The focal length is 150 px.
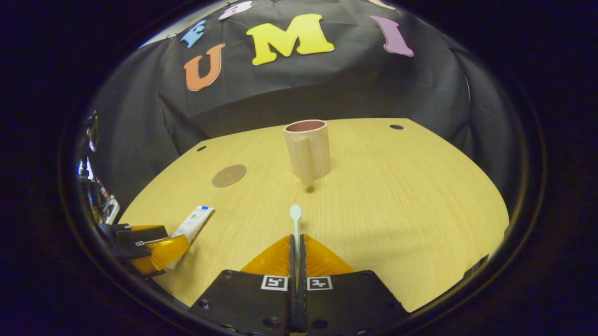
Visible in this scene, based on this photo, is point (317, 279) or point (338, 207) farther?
point (338, 207)

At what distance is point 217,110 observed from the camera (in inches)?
24.06

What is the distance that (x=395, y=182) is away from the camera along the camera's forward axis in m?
0.23

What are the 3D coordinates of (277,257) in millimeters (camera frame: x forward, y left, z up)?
(98, 18, -75)

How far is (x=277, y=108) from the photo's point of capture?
1.937 feet

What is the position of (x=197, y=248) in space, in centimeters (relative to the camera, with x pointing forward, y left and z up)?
(16.4, 16.1, -13.7)

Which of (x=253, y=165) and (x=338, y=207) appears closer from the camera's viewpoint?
(x=338, y=207)

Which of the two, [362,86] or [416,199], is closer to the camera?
[416,199]

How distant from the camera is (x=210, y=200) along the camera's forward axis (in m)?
0.27

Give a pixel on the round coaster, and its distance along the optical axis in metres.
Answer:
[229,175], 0.340 metres

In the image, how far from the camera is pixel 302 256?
100 mm

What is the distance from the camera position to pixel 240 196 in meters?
0.27

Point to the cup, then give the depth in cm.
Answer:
(308, 150), 21.9 cm

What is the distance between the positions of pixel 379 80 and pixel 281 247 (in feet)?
2.23

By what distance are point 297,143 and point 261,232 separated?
0.15m

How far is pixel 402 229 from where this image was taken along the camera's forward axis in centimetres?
15.1

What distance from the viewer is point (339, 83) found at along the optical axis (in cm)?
48.9

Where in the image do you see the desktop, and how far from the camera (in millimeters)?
(411, 196), 193 millimeters

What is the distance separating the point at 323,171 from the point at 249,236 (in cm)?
17.9

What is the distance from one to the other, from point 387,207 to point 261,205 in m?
0.20
